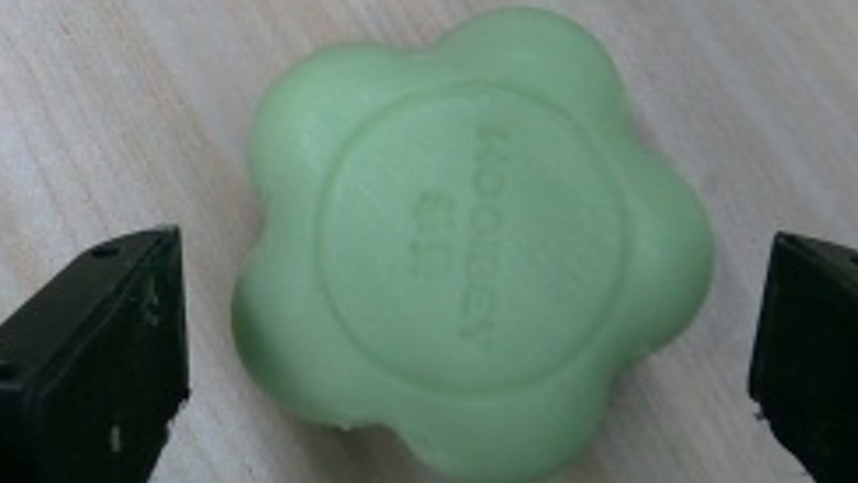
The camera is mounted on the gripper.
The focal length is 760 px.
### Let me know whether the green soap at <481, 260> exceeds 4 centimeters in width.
yes

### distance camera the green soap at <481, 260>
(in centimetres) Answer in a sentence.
In camera coordinates, the green soap at <481, 260> has a depth of 9.3 centimeters.

